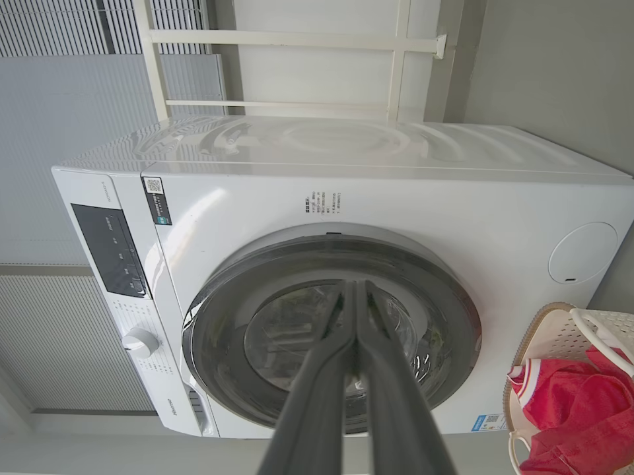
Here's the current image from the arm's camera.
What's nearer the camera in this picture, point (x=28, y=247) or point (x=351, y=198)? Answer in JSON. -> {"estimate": "point (x=351, y=198)"}
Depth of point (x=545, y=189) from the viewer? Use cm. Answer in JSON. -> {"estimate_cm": 37}
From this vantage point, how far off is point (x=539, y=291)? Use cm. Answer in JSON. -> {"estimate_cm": 44}
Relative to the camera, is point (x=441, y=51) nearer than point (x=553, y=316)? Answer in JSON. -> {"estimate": false}
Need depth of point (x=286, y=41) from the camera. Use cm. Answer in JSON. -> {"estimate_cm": 90}
